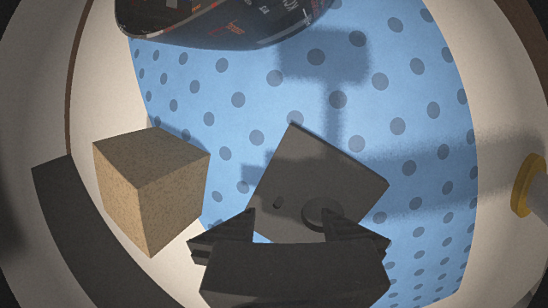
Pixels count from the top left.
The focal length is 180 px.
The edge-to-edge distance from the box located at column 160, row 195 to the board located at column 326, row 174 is 5.6 centimetres.
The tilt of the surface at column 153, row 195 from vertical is 0 degrees.
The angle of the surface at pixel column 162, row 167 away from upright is 0 degrees.
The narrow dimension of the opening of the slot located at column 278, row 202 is 0.7 centimetres.
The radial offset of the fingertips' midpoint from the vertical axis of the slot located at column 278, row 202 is 1.9 centimetres.
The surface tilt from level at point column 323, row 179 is 0 degrees.
